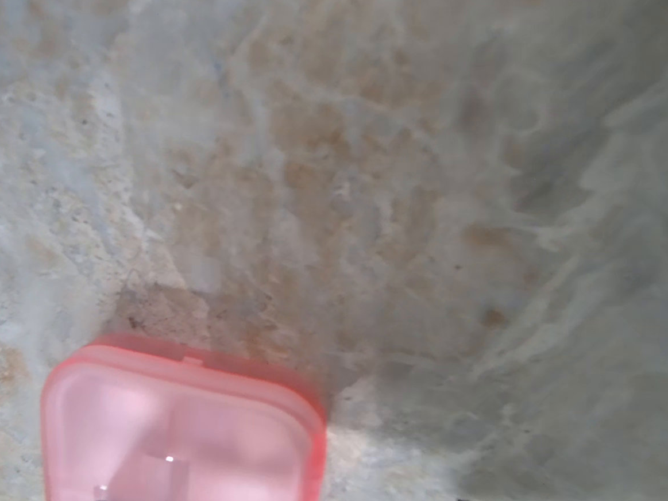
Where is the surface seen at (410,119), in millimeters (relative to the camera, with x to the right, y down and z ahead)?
(15, -25, 90)

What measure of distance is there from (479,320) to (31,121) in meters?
0.12

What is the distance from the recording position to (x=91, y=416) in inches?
3.52

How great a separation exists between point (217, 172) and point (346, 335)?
49mm

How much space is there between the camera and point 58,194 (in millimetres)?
93

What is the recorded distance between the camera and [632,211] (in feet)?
0.30

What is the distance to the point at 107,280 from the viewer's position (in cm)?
9.7

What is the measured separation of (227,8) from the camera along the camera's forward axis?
8.6 cm

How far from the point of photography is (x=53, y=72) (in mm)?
89

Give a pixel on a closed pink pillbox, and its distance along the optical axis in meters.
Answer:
[183, 459], 0.091 meters

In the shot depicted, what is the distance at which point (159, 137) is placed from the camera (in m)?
0.09

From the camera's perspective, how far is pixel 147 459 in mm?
91

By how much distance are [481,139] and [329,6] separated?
0.04m

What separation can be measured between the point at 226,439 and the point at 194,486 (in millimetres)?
17

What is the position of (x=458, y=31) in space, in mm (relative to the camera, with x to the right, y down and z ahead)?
(24, -40, 87)
